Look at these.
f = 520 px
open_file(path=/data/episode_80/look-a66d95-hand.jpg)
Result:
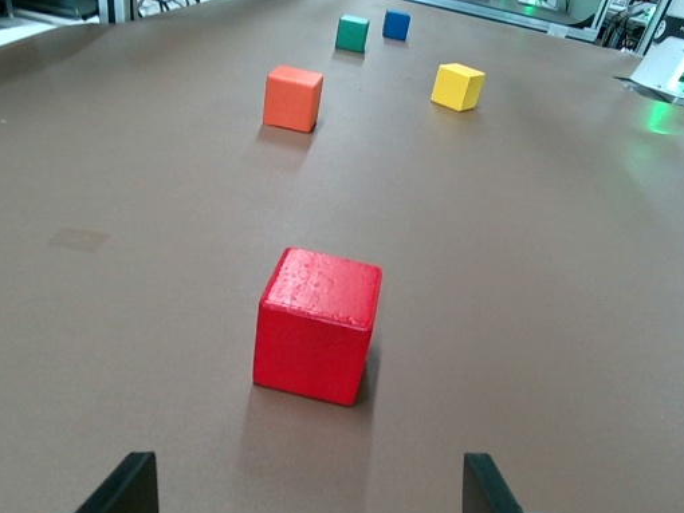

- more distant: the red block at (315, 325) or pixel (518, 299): pixel (518, 299)
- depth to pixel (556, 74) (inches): 44
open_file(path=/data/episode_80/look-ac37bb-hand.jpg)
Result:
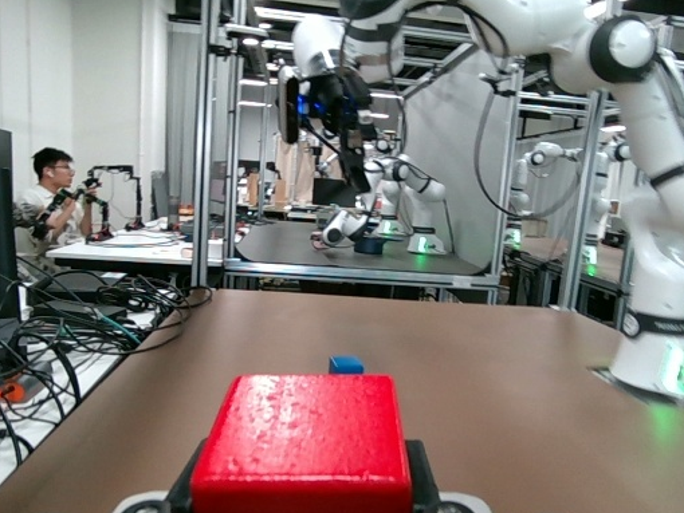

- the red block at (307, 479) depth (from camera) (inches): 5
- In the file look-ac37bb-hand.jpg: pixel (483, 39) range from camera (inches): 36
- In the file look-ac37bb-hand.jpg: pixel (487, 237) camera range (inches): 96
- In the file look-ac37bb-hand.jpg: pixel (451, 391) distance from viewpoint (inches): 36
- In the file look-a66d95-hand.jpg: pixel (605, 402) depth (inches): 11
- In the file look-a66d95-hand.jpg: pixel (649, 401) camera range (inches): 11
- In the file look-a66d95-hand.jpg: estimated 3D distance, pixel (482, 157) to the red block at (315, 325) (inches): 16
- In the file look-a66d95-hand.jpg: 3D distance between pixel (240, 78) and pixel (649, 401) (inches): 22
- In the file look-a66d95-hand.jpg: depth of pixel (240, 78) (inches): 26
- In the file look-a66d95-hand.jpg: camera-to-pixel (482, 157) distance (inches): 23
